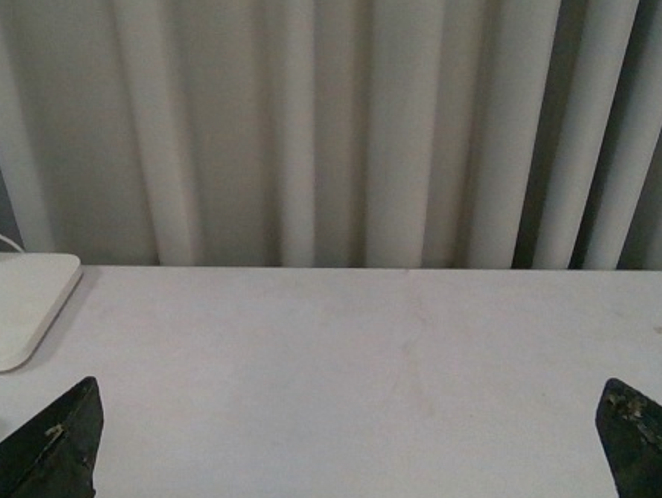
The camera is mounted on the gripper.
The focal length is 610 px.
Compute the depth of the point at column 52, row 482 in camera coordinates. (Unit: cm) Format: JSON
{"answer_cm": 7.9}
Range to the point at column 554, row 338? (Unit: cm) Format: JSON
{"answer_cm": 52.0}
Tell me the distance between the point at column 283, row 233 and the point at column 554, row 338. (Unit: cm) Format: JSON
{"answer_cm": 28.4}
